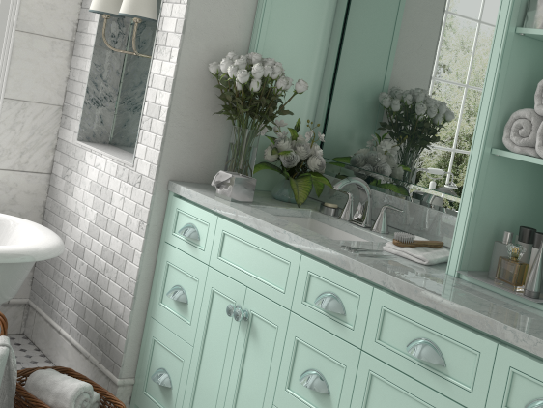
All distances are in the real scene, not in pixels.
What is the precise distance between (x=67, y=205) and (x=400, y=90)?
6.45ft

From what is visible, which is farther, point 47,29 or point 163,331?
point 47,29

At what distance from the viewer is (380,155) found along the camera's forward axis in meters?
3.88

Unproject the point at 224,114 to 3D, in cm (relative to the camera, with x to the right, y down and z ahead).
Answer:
(-21, -41, 390)

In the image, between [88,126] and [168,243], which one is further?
[88,126]

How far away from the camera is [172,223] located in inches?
154

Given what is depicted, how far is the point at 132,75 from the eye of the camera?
4.61 metres

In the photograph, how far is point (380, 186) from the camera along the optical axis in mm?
3841

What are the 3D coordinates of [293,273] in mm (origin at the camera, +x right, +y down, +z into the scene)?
(81, 250, 3157)

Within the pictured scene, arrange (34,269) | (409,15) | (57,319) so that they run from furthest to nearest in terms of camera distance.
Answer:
(34,269) → (57,319) → (409,15)

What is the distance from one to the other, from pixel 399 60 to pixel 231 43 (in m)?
0.79

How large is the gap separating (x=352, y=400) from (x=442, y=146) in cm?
122

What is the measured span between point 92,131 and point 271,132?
1.11m

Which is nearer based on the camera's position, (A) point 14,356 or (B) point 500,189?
(B) point 500,189

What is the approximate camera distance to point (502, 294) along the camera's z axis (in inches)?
107

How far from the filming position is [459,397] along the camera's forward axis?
8.11ft

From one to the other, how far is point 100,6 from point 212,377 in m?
1.96

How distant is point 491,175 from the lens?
2.87 m

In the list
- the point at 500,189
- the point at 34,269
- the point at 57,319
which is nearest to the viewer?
the point at 500,189

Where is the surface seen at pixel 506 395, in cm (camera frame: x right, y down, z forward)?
(64, 52, 234)

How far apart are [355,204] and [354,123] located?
0.39 meters

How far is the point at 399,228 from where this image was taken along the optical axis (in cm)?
372

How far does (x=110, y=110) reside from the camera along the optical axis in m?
4.73
